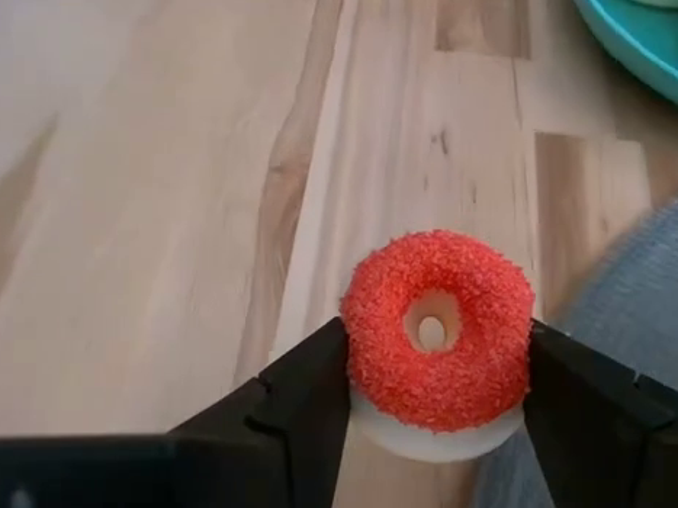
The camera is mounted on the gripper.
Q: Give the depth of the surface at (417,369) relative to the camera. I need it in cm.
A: Approximately 9.2 centimeters
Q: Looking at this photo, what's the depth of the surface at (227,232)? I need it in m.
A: Approximately 0.181 meters
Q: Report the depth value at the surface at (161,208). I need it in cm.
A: Approximately 18.8 centimeters
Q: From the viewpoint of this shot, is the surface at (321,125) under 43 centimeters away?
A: Yes
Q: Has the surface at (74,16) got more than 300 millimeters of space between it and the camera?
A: No
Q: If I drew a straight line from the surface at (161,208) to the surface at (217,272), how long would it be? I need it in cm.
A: Approximately 3.6 centimeters
